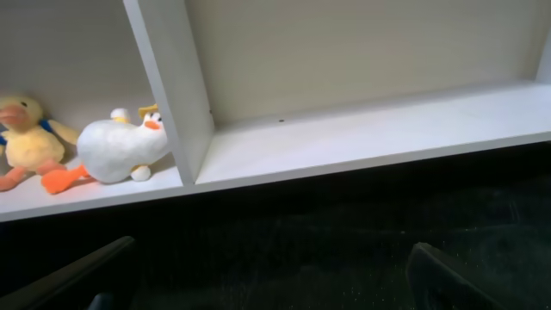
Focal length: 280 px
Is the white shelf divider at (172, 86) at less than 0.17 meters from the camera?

no

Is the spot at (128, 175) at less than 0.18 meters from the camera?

no

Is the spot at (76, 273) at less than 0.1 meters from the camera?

yes

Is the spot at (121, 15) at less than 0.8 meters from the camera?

yes

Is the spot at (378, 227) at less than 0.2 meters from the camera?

no

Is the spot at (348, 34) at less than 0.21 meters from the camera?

no

